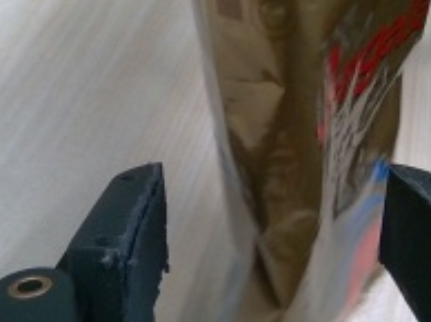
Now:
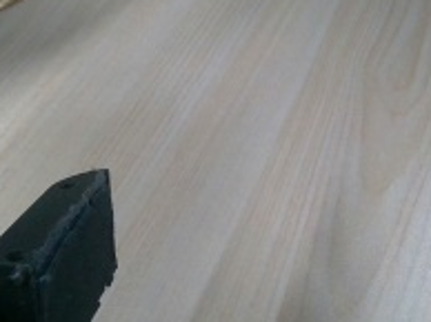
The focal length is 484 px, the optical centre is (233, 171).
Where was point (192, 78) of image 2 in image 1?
hidden
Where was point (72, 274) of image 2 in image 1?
on the gripper
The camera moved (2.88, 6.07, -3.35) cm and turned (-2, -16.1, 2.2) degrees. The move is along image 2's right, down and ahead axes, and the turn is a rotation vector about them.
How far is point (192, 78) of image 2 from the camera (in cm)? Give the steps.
Same point in image 1: hidden, so can't triangulate
Depth ≈ 18.8 cm
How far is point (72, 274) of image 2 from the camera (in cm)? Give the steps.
Same point in image 1: it moves with the camera, so can't triangulate
Depth ≈ 7.8 cm
